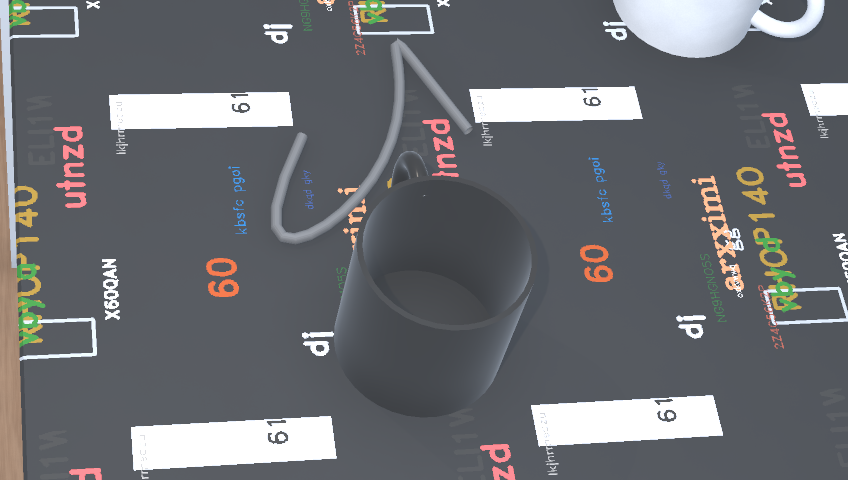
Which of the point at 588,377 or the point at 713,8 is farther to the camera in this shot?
the point at 713,8

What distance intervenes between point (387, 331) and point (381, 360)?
1.11 inches

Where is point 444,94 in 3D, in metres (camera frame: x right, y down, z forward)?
(0.012, -0.086, 1.071)

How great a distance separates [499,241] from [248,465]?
0.570 ft

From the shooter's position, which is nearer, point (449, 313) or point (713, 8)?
point (449, 313)

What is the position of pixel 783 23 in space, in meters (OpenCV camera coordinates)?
(0.220, -0.133, 1.117)

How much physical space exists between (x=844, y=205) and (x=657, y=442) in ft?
0.69

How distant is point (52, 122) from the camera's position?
1023mm

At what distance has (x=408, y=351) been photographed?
2.972 feet

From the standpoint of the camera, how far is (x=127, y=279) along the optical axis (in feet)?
3.20

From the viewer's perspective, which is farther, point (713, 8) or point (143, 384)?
point (713, 8)

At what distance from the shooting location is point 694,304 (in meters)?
1.03

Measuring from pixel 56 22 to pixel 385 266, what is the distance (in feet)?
0.82

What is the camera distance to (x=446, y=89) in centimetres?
108.2

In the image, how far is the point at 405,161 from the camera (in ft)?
3.13

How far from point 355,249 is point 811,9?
13.97 inches

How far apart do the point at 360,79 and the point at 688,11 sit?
0.660 feet

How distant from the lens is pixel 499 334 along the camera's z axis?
35.74 inches

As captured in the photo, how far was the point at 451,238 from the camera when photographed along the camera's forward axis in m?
0.97

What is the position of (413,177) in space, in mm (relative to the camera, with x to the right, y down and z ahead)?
(-5, -32, 945)

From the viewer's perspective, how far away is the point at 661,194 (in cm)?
106.6
